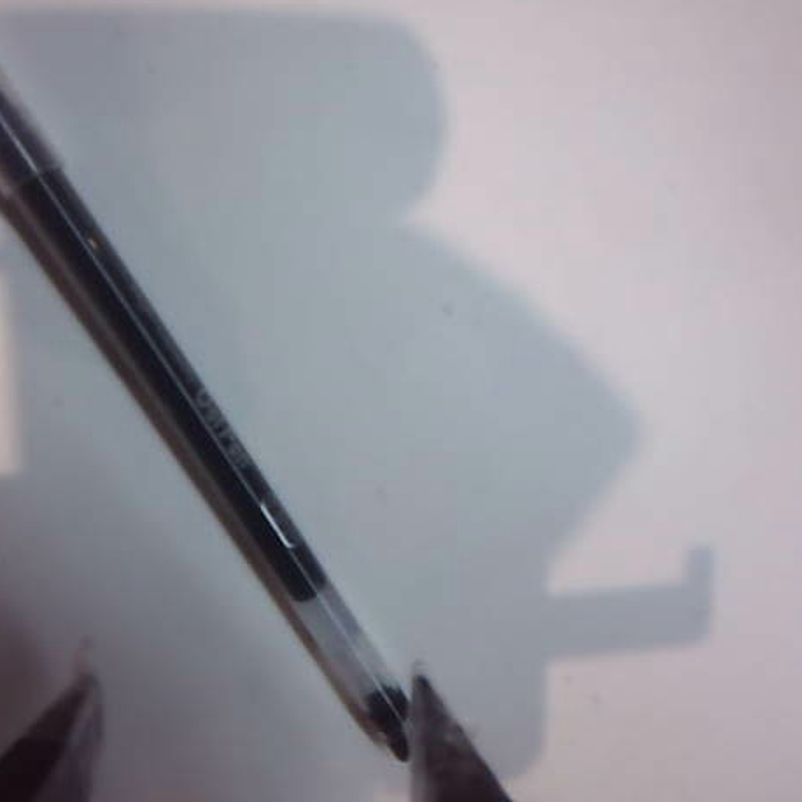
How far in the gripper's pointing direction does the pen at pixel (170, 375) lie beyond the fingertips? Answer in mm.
46

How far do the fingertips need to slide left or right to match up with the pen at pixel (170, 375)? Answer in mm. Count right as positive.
-17

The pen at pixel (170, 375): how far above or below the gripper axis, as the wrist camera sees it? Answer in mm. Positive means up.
16

